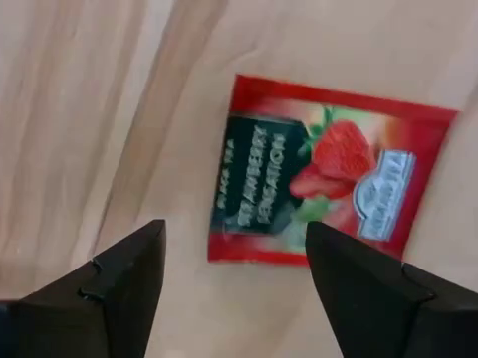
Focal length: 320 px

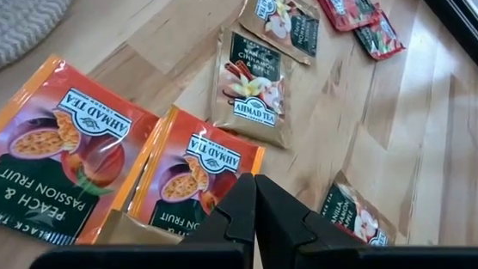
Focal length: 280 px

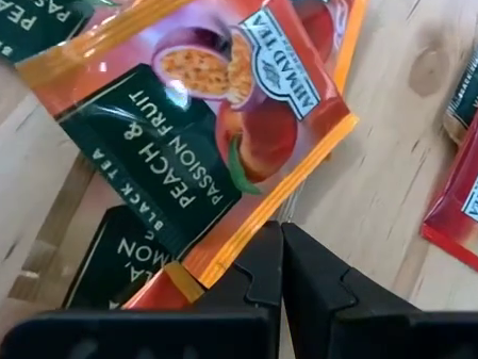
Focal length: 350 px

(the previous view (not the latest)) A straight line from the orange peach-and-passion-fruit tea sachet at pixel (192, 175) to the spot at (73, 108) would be 7 cm long.
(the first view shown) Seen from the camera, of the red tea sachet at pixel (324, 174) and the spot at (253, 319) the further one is the spot at (253, 319).
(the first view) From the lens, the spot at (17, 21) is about 9 cm away.
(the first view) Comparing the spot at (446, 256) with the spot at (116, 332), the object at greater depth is the spot at (446, 256).
